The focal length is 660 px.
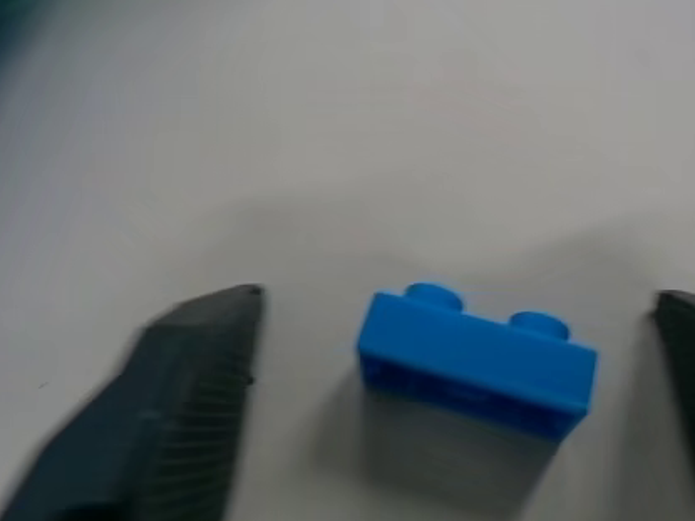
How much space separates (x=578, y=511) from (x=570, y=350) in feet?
0.081

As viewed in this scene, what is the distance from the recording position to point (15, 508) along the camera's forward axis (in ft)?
0.209

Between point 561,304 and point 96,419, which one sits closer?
point 96,419

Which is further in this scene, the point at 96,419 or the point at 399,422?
the point at 399,422

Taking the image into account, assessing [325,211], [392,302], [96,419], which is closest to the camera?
[96,419]

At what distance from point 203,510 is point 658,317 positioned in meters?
0.071

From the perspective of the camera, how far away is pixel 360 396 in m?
0.101

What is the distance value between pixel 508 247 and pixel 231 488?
56 mm

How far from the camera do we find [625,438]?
92 millimetres

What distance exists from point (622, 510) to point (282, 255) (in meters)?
0.065

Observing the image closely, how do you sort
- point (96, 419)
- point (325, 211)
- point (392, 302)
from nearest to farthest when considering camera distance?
point (96, 419), point (392, 302), point (325, 211)

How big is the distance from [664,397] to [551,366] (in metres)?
0.025

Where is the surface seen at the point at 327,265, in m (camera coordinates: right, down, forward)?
(-0.003, 0.001, 0.110)

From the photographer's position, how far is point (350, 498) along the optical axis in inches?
3.68

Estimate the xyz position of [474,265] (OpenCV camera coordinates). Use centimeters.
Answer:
(2.1, 0.1, 10.6)

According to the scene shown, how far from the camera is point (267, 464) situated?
0.096 m

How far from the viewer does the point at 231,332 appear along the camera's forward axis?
0.090 m

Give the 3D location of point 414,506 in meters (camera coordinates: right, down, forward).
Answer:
(0.010, 0.035, 0.093)

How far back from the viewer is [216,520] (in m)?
0.086

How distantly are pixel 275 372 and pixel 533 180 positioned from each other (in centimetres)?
5.4

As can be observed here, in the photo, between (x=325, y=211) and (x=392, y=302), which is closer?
(x=392, y=302)

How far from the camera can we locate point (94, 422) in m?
0.068

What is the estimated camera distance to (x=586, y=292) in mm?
102
